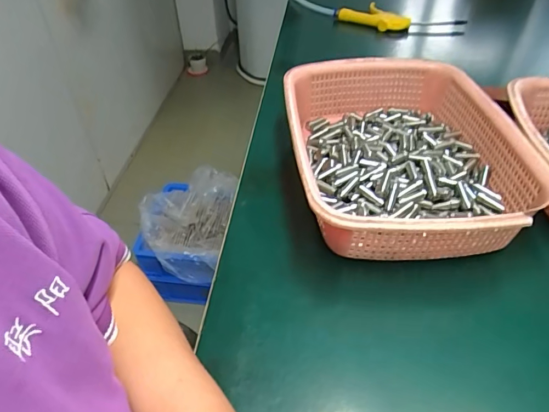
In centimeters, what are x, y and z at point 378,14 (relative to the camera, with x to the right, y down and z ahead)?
(19.5, -35.8, 80.6)

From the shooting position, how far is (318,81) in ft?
1.743

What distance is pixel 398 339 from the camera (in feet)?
1.079

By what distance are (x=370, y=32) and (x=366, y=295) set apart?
25.67 inches

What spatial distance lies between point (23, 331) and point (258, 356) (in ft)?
0.582

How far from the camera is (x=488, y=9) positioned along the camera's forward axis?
90.5cm

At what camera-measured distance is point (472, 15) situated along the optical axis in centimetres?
89.1

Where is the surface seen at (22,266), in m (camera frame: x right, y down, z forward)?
(-0.115, 0.028, 0.192)

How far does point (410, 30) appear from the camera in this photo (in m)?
0.800

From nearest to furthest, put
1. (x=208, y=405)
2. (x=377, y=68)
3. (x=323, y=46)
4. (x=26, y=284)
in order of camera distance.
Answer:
(x=26, y=284) < (x=208, y=405) < (x=377, y=68) < (x=323, y=46)

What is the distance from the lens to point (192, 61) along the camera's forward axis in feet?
8.284

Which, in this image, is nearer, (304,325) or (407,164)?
(304,325)

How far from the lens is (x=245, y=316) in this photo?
13.71 inches

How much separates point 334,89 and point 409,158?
0.520 feet

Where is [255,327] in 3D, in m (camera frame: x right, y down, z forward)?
(-0.015, 0.098, 0.341)

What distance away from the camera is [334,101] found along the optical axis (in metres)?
0.560

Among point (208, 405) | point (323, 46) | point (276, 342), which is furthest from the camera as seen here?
point (323, 46)

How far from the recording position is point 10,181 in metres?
0.211

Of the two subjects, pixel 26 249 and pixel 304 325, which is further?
pixel 304 325

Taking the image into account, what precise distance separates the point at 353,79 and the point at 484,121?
0.162 meters

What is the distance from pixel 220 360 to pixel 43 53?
58.67 inches

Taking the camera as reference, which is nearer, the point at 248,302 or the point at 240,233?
the point at 248,302

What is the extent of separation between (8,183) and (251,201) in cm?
26.5
